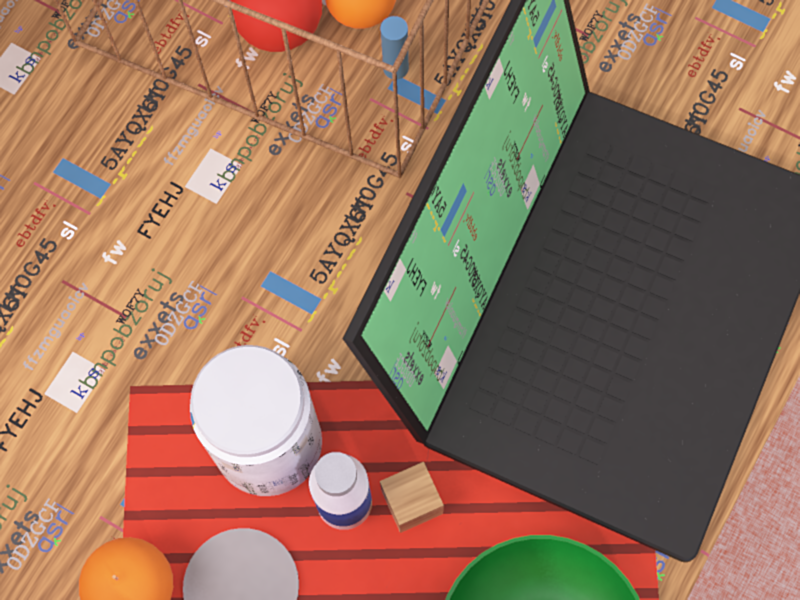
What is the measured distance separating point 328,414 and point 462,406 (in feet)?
0.360

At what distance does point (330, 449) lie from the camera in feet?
3.678

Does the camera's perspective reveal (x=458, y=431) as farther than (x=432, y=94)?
No

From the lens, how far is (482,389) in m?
1.122

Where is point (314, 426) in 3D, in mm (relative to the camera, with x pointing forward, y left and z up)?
(1047, 65, -95)

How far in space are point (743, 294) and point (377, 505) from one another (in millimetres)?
348

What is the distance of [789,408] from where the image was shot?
176.8cm

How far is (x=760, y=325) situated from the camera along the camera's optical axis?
113.5cm

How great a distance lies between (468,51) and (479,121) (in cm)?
25.2

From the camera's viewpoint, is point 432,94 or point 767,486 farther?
point 767,486

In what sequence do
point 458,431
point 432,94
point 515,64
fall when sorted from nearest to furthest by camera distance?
1. point 515,64
2. point 458,431
3. point 432,94

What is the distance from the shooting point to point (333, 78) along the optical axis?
4.041ft

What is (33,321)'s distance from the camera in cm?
116.3

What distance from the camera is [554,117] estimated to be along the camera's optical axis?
114.7 cm

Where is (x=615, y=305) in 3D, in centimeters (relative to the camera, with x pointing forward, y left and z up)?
(114.3, -17.8, -0.5)

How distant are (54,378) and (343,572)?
289mm

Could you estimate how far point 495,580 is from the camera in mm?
1071
